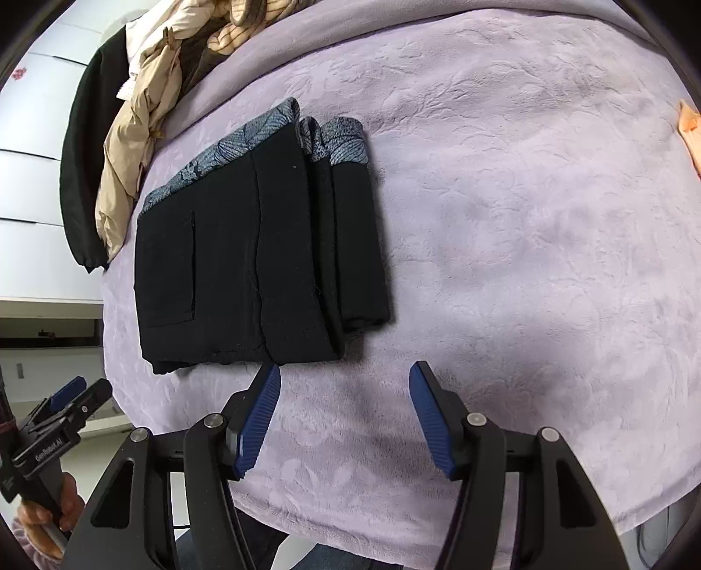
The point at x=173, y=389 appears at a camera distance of 12.2 in.
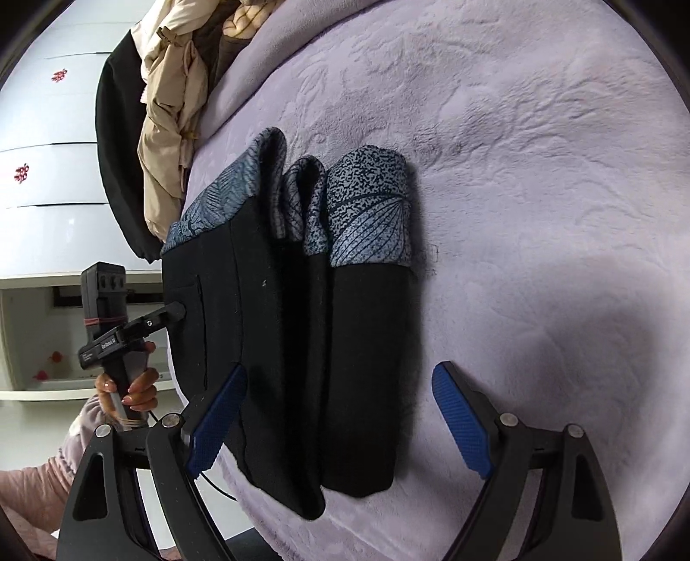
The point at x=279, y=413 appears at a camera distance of 4.2 in.
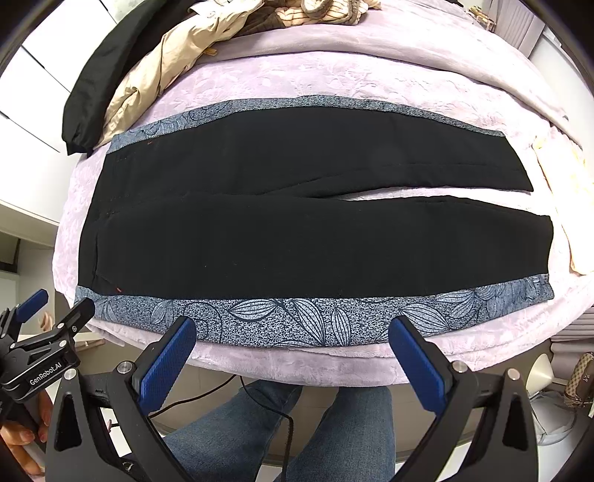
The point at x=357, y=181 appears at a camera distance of 10.1 in.
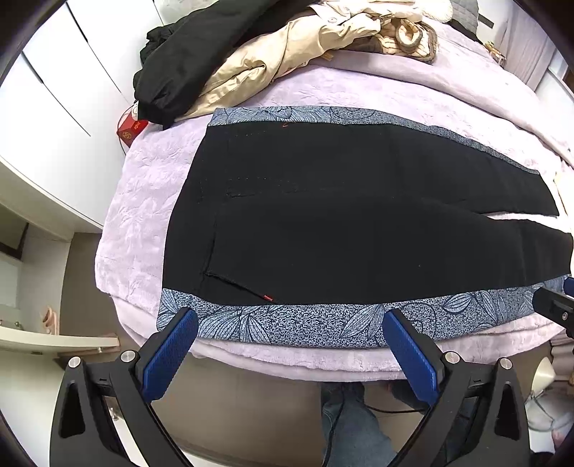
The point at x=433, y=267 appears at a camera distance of 8.4 in.
